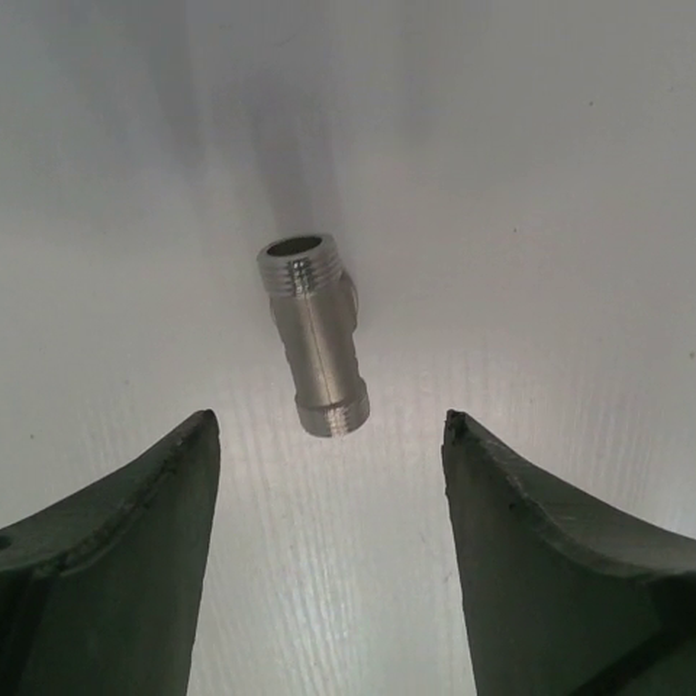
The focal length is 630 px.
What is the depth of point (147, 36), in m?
0.151
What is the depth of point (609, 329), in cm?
19.8
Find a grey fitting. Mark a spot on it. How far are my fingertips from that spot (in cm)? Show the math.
Where the fingertips would meet: pixel (331, 424), depth ≈ 14.9 cm
Grey fitting: pixel (316, 334), depth ≈ 15.8 cm
Ahead = object depth − fingertip depth = 15.8 − 14.9 = 0.9 cm
Right of the fingertips ≈ -0.4 cm
Down from the fingertips ≈ -2.2 cm
Straight-line distance = √(ahead² + right² + down²) = √(0.9² + (-0.4)² + (-2.2)²) = 2.4 cm
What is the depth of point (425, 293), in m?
0.187
